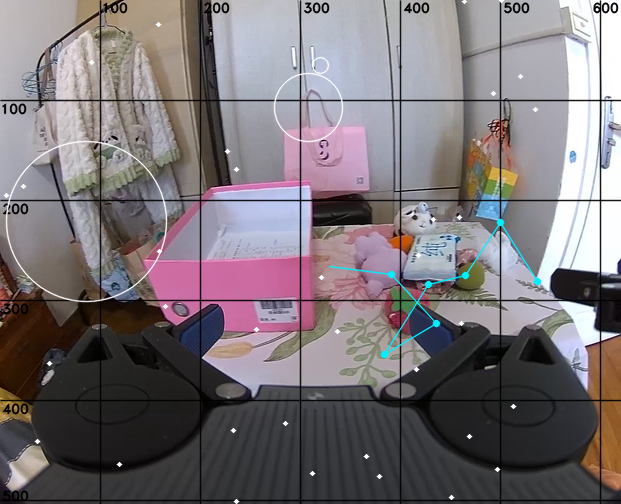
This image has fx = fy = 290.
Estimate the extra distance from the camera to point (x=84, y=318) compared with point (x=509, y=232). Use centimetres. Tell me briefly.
by 33.5 cm
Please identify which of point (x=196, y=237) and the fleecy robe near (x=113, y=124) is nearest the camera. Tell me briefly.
Point (x=196, y=237) is nearer.
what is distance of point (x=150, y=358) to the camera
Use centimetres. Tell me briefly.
7.6 cm, roughly.
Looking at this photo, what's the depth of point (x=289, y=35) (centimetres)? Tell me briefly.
Somewhere near 91.9 cm.
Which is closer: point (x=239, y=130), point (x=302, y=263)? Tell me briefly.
That would be point (x=302, y=263).
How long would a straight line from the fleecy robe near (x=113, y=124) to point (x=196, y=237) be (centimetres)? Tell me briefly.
I get 72.2 cm.
